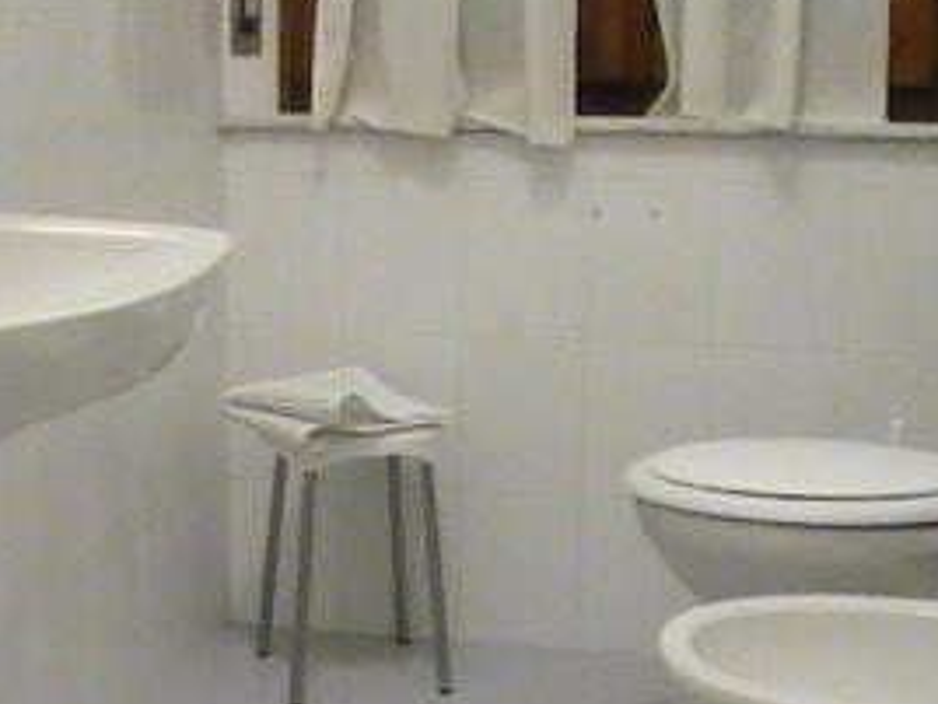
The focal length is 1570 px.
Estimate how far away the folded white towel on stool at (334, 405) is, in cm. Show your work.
Edge pixels: (227, 406), (440, 408)
Physical size across the line of sight ≈ 32.6 cm
Apparent size = √((440 - 227)² + (408 - 406)²) = 213 px
Distance from the camera = focal length · physical size / apparent size = 1570 · 32.6 / 213 = 240.3 cm
